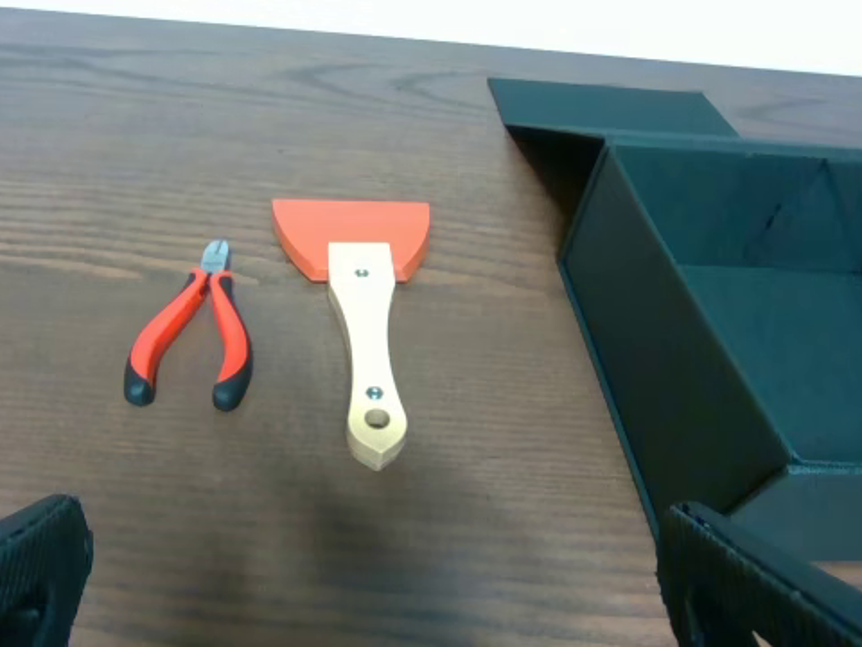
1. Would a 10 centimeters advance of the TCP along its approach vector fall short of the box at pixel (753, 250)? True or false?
True.
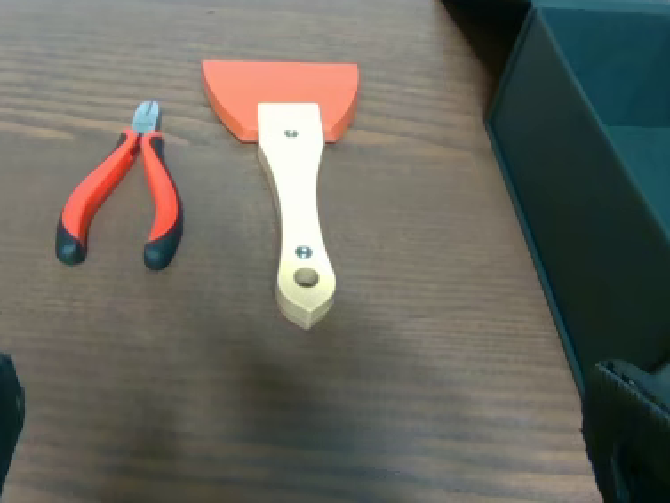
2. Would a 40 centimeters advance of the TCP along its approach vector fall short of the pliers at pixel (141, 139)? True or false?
False.
